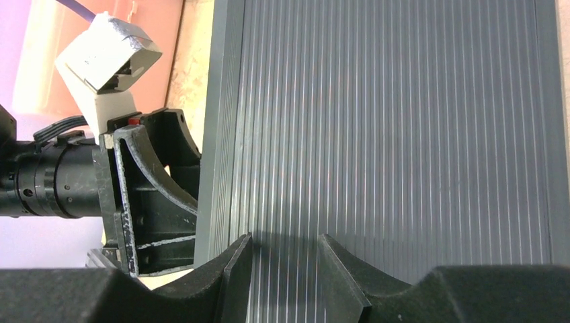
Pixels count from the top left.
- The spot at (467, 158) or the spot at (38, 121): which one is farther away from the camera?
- the spot at (38, 121)
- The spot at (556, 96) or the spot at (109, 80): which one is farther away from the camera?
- the spot at (109, 80)
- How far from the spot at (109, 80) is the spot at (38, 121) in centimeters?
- 52.4 cm
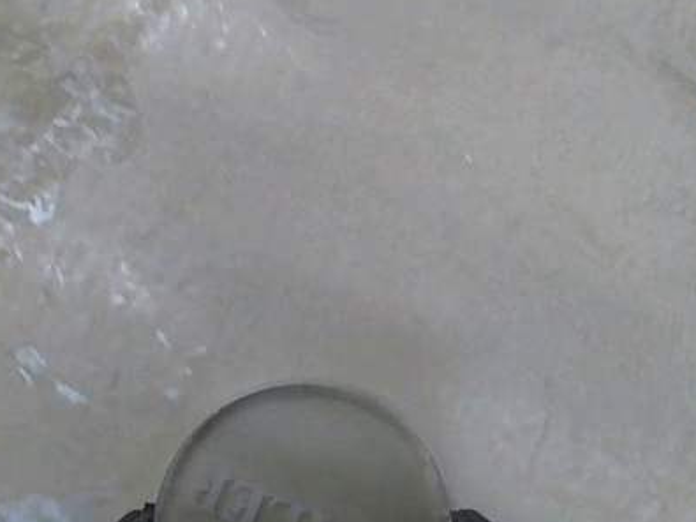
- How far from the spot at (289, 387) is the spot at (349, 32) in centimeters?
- 7.3 cm
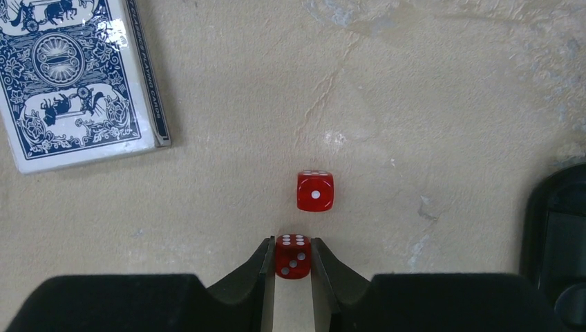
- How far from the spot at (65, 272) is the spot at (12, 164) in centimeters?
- 6.3 cm
